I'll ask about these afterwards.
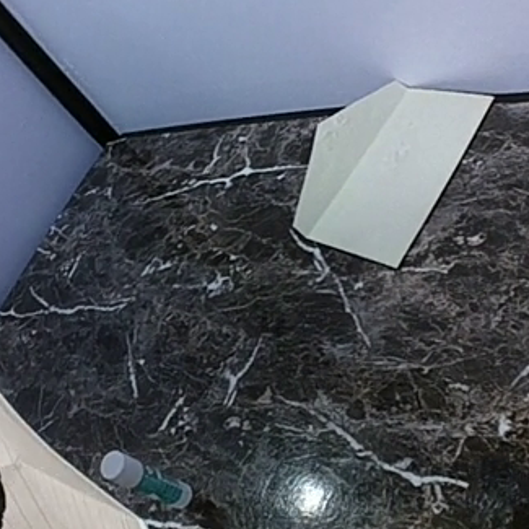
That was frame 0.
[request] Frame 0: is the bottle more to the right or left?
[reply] left
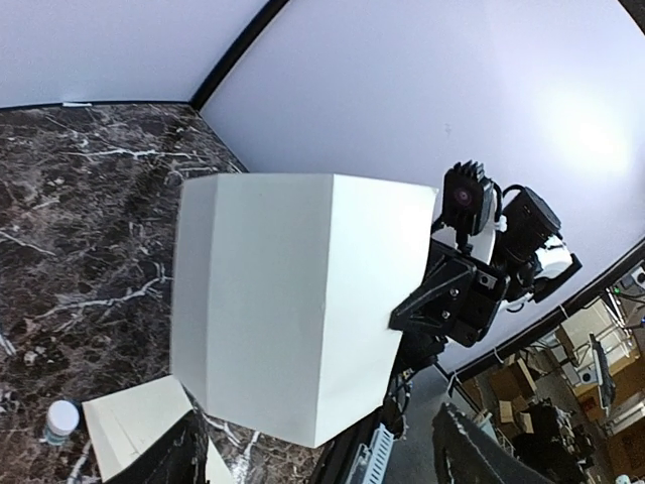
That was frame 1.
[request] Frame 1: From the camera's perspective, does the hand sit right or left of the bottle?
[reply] right
